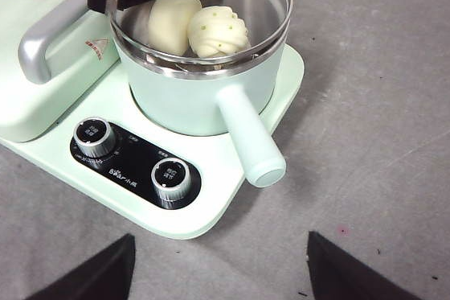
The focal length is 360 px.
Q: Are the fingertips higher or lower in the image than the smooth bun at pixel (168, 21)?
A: Lower.
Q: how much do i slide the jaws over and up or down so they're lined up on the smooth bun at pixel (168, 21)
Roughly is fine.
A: 2 inches to the left / 3 inches up.
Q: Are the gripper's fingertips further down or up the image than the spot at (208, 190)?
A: Down.
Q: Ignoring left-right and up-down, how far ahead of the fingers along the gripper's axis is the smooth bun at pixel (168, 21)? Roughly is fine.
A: 10 inches.
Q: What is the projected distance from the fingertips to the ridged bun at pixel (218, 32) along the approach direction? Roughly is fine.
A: 9 inches.
